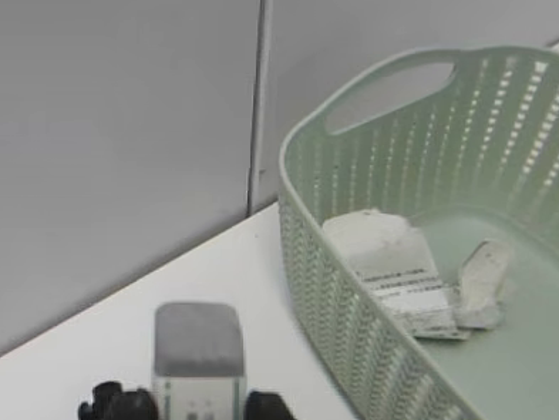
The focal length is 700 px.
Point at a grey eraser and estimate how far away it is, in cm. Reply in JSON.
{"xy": [199, 335], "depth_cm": 12.3}
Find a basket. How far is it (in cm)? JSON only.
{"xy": [512, 131], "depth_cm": 32.5}
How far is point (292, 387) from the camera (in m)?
0.298
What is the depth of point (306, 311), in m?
0.288
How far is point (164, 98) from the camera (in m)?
0.275
